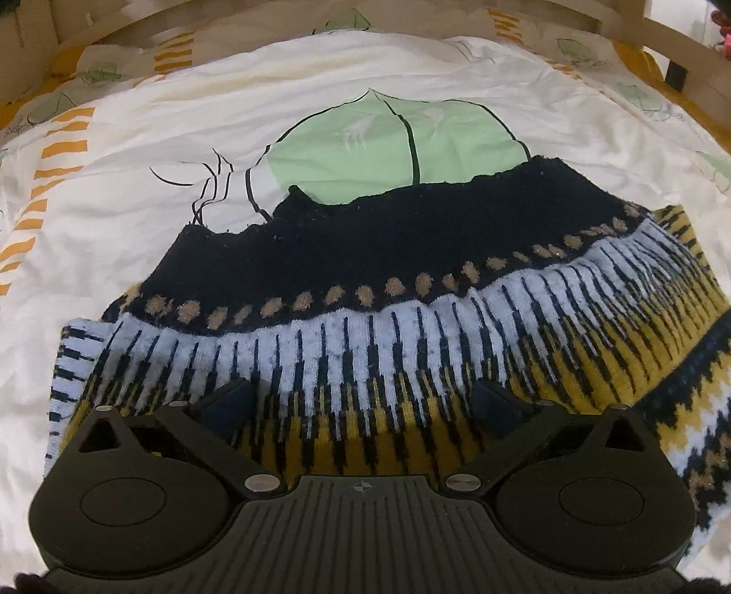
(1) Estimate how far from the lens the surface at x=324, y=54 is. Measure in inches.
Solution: About 14.5 inches.
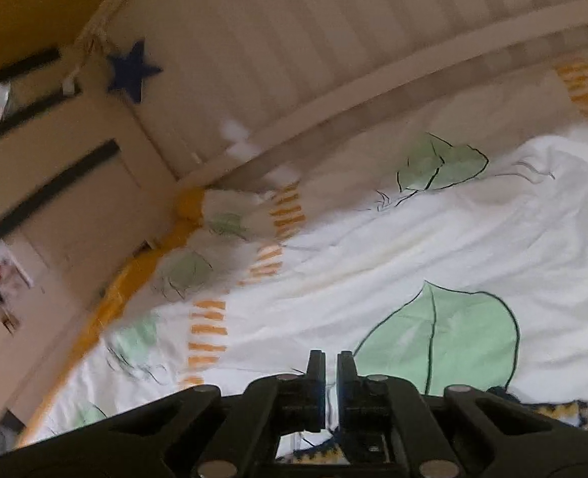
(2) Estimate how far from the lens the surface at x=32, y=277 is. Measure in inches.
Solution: About 36.2 inches.
